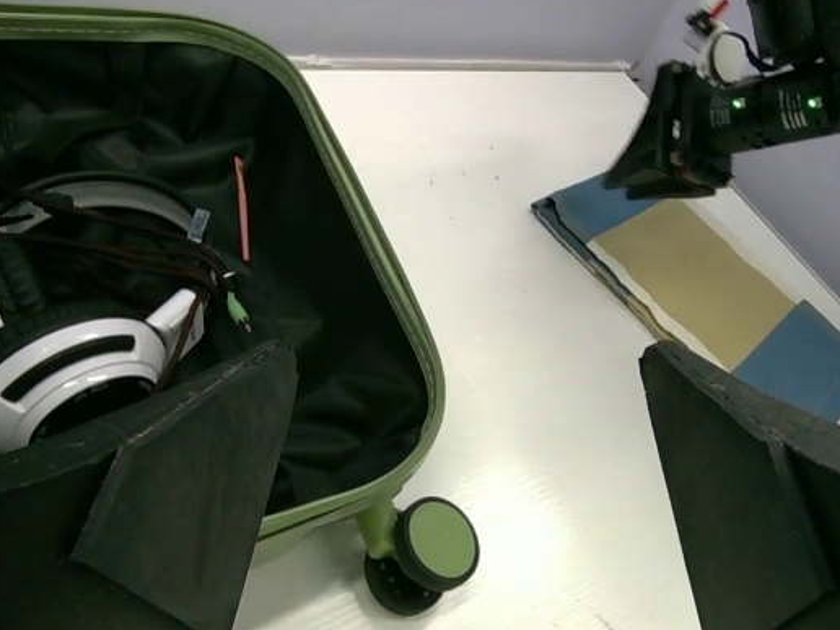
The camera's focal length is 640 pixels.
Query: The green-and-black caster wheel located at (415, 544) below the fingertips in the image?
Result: yes
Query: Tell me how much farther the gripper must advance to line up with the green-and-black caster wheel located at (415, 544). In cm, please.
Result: about 2.9 cm
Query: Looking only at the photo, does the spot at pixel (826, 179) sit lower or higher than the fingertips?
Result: higher
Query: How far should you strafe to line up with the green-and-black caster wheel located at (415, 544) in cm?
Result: 3.9 cm to the left
